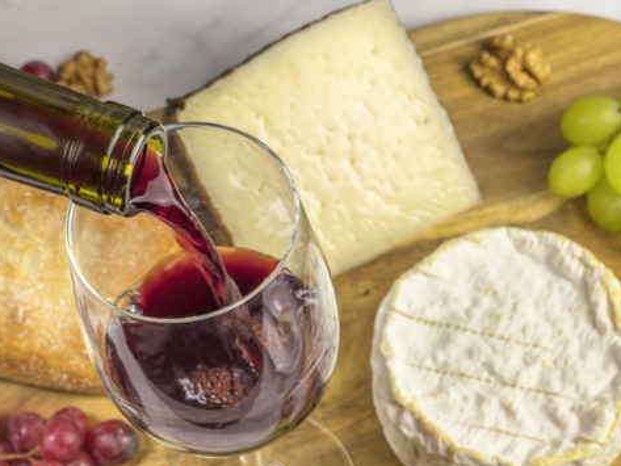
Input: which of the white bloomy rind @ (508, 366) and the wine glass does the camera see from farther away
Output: white bloomy rind
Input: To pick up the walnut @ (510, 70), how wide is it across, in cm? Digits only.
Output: 2.7
